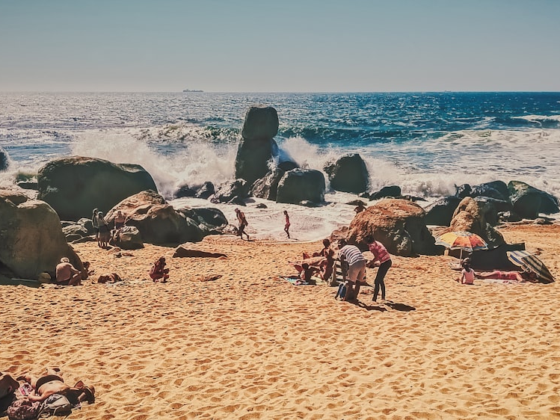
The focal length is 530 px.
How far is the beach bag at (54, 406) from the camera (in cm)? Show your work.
Edge pixels: (40, 407), (72, 407)
Actual span: about 36.0 cm
Span in pixels = 72 - 40 = 32 px
Depth = focal length * actual span / span in pixels = 530 * 36.0 / 32 = 596.2 cm
